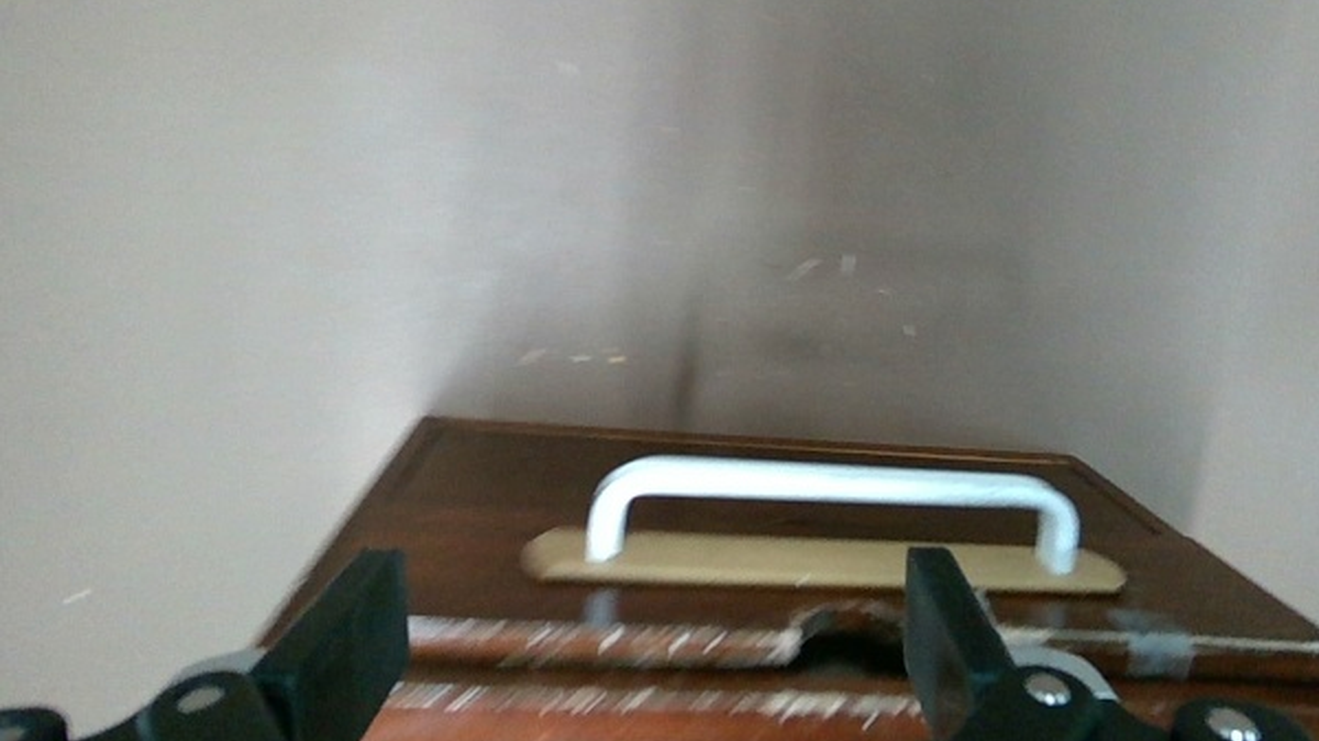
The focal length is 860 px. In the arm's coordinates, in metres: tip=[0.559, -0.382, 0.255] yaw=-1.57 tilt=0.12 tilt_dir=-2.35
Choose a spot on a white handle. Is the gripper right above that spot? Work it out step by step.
White handle: at (871, 487)
Where the gripper would land: (642, 293)
Offset right in the image ≈ 0.073 m
Offset up in the image ≈ -0.034 m
Image right, in the arm's axes = (cos(yaw), sin(yaw)) = (cos(-1.57), sin(-1.57)) = (0.001, -1.000)
Image up, in the arm's axes = (-sin(yaw), cos(yaw)) = (1.000, 0.001)
Move = offset right × image right + offset up × image up = 0.073 × (0.001, -1.000) + (-0.034) × (1.000, 0.001) = (-0.034, -0.073) m
New position = tip + move = (0.559, -0.382) + (-0.034, -0.073) = (0.525, -0.455) m
Distance to move = √((-0.034)² + (-0.073)²) = 0.081 m
Lined up (within 0.02 m)? 0.081 ≥ 0.02, so no
